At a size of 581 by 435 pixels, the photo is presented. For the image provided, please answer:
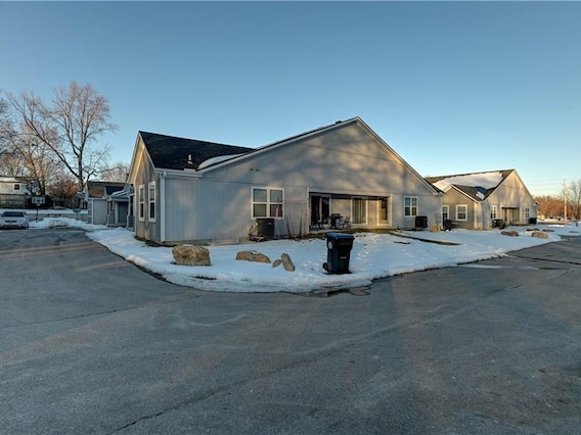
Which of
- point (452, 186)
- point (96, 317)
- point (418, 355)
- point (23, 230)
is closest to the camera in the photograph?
point (418, 355)

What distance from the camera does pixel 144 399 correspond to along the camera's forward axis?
2.83 metres

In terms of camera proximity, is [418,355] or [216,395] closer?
[216,395]

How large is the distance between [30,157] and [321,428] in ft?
180

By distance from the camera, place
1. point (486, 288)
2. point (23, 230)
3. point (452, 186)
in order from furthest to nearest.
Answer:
point (452, 186)
point (23, 230)
point (486, 288)

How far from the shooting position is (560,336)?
4520 millimetres

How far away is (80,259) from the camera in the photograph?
34.6ft

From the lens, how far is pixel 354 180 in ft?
62.6

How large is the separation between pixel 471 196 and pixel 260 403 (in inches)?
1336

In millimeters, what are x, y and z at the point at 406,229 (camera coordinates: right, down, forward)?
(7558, 762, 21780)

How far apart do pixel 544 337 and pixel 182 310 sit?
523 cm

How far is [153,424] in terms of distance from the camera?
8.21 ft

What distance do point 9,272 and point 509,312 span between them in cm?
1098

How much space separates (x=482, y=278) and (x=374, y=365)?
6579 mm

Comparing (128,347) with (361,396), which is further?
(128,347)

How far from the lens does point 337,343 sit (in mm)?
4169

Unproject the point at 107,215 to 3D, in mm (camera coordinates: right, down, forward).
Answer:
(-17692, -153, 32885)

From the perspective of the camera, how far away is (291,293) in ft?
22.4

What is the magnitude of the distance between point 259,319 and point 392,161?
18.1 meters

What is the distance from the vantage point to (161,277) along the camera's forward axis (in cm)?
794

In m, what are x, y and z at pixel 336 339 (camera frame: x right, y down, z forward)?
(0.59, 1.57, 4.31)

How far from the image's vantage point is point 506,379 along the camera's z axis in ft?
10.7

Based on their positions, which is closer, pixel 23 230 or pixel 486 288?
pixel 486 288
